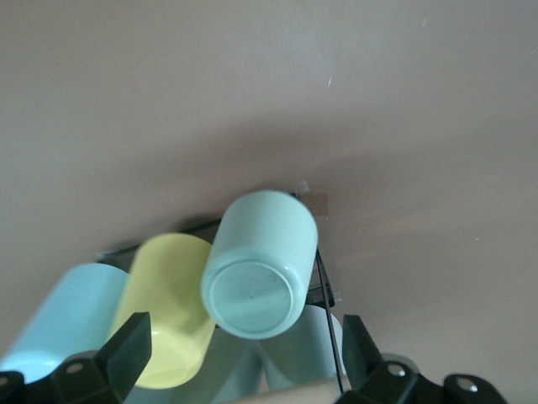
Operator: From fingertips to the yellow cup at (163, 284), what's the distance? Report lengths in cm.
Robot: approx 7.2cm
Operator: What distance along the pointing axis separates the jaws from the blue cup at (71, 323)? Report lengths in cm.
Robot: Looks like 5.3cm.
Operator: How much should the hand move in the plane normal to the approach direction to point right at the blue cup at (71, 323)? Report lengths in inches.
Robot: Move 4.9in left and 1.1in down.
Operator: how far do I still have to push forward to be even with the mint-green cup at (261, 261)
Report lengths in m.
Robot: Roughly 0.008m ahead of the tips.
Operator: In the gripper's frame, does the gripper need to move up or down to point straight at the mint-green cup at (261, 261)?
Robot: Move up.
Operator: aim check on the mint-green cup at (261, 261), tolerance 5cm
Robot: yes
